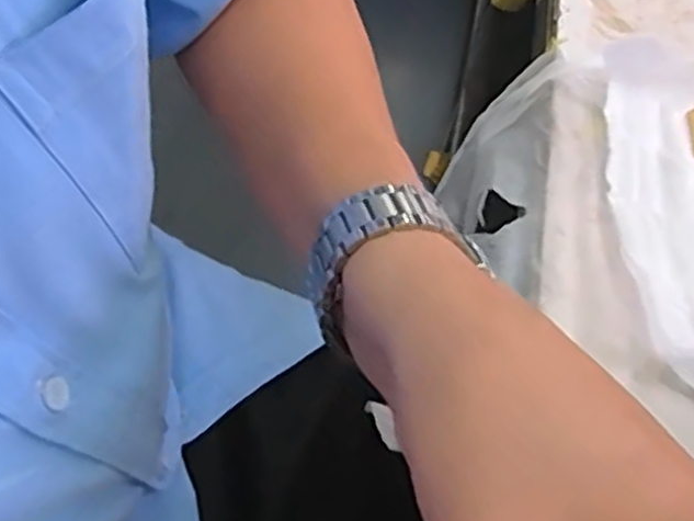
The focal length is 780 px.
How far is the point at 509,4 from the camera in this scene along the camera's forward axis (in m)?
1.146

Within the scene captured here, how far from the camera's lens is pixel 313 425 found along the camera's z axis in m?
0.443

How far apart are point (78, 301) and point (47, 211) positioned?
39 mm

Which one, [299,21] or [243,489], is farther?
[243,489]

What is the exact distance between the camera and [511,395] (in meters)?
0.198

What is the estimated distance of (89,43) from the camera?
8.16 inches

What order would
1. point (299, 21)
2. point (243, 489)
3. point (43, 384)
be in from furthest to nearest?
point (243, 489), point (299, 21), point (43, 384)

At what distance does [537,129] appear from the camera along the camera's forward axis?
1.549 ft

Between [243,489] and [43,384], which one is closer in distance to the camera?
[43,384]

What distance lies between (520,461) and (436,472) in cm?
2.2

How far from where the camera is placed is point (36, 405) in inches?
9.54

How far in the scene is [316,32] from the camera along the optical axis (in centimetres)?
31.4

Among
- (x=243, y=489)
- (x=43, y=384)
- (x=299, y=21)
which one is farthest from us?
(x=243, y=489)

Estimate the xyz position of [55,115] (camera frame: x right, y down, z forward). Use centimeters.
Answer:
(-8.2, -4.0, 21.1)

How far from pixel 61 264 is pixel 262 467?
0.219 metres

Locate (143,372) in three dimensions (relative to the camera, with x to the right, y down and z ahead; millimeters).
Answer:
(-77, 42, 289)

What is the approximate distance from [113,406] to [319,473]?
0.194 meters

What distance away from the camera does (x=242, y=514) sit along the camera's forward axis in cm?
42.1

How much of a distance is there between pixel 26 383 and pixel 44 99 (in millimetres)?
91

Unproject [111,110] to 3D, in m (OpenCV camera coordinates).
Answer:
(-0.070, -0.045, 0.226)

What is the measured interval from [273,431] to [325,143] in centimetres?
20.3

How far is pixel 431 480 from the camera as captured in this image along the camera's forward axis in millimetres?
203
